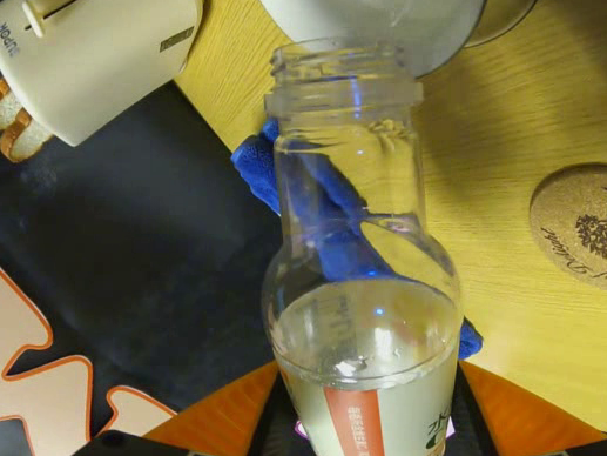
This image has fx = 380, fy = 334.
Assess if pixel column 458, row 112 is at a larger distance from the camera than pixel column 53, row 187. Yes or no? no
Assess if pixel column 186, row 220 is at a larger distance from the camera than pixel column 237, row 411. Yes or no? yes
Assess if pixel column 524, row 242 is at a larger distance from the camera than pixel column 528, row 111. Yes or no? yes
In three-dimensional space, how far apart are pixel column 85, row 209 and pixel column 528, row 111? ~46.2 cm
Distance, pixel column 237, row 411 to pixel column 53, row 187? ~42.5 cm
Give me the range from the camera to pixel column 85, row 209. ~41.0 cm
